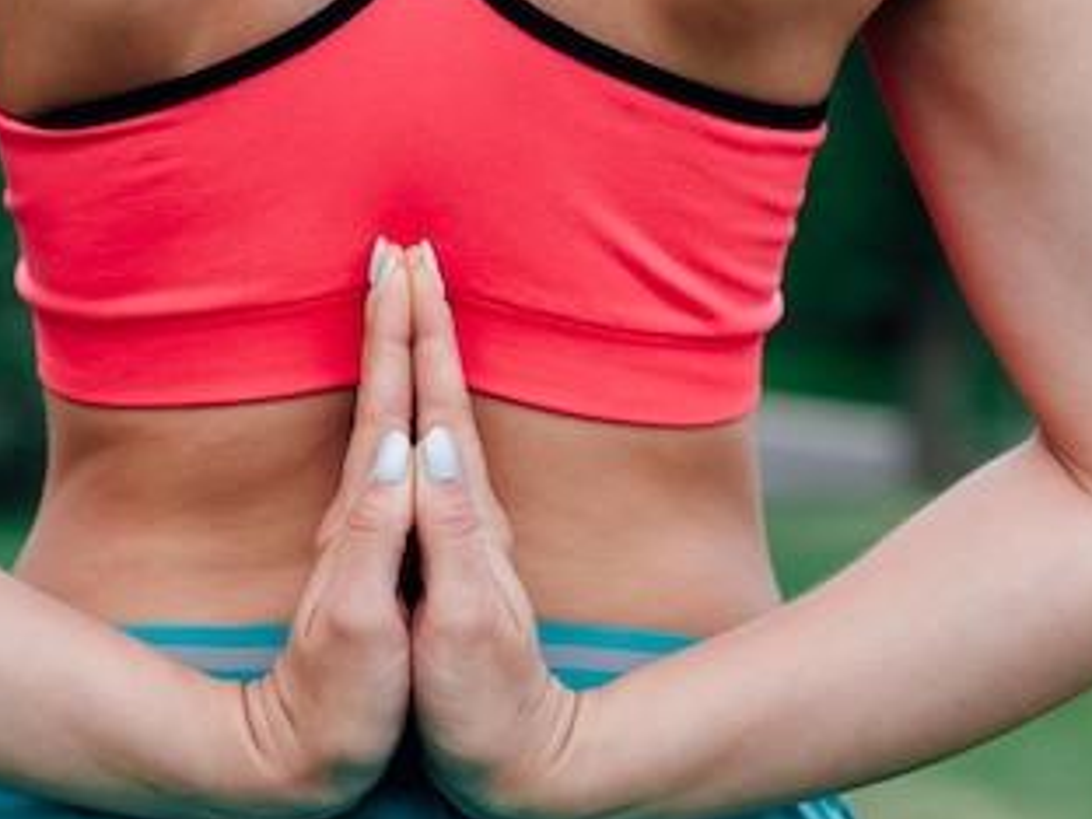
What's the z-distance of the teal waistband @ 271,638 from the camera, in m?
1.194 meters

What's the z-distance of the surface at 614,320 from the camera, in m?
1.177 meters

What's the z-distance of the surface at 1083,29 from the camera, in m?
1.149 meters

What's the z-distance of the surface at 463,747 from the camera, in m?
1.129 meters

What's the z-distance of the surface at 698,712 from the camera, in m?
1.160 meters

